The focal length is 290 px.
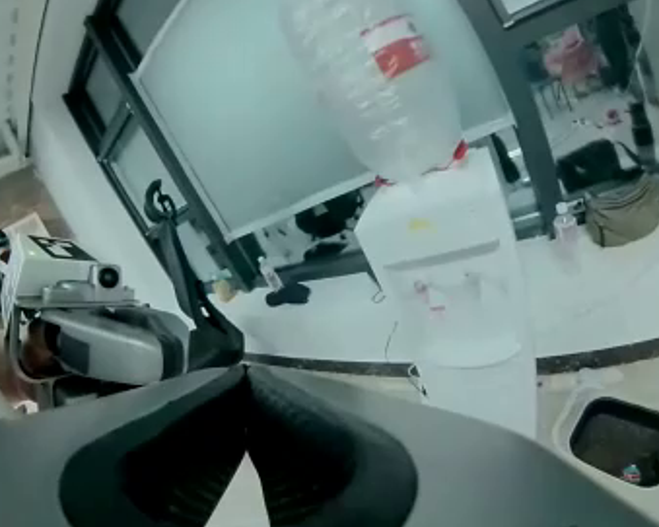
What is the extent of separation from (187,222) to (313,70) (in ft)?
6.13

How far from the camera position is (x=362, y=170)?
4.077 ft

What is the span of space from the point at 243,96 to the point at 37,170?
2.79m

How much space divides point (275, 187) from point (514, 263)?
1180 millimetres

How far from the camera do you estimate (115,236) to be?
2.02m

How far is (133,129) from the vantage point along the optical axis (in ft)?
5.22

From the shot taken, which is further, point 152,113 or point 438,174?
point 152,113

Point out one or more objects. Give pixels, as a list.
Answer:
- water dispenser (455,259)
- bin (626,438)

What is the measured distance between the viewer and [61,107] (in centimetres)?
161.0

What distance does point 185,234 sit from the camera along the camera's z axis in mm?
2177

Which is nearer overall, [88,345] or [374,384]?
[88,345]

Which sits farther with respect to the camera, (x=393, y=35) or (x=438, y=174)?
(x=438, y=174)

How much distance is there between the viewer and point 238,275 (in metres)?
1.84

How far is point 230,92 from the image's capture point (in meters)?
1.23

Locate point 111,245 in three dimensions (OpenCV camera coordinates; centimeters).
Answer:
(-182.6, -11.3, 204.8)

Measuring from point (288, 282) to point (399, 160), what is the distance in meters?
1.24

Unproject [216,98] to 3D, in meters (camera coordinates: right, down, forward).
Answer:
(-0.540, -0.840, 1.267)

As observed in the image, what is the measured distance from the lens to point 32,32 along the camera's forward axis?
91.9 centimetres
